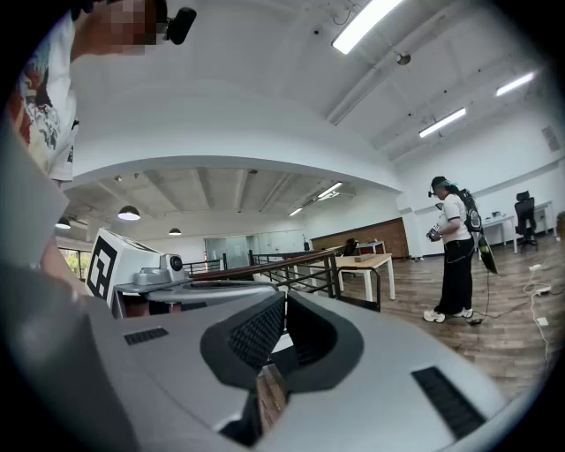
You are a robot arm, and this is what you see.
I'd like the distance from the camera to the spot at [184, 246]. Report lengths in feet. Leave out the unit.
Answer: 18.4
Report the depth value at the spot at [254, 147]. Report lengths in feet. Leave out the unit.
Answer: 4.6
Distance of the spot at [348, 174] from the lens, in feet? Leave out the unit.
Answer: 6.7
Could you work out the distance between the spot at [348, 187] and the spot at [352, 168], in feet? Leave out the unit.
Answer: 10.4
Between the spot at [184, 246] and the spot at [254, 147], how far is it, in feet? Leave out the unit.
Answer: 21.4
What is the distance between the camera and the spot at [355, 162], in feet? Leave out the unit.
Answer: 7.4
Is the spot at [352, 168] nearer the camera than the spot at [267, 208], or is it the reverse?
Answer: spot at [352, 168]
